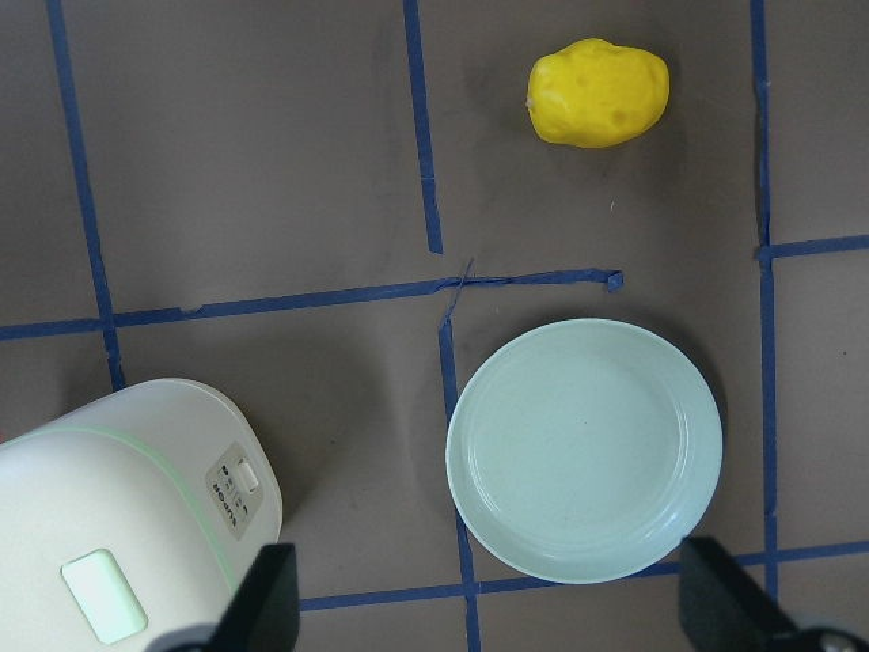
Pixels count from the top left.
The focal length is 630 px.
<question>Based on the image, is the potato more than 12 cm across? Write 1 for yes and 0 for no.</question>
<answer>0</answer>
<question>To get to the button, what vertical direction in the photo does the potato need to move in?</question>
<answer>down</answer>
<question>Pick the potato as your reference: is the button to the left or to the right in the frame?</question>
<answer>left</answer>
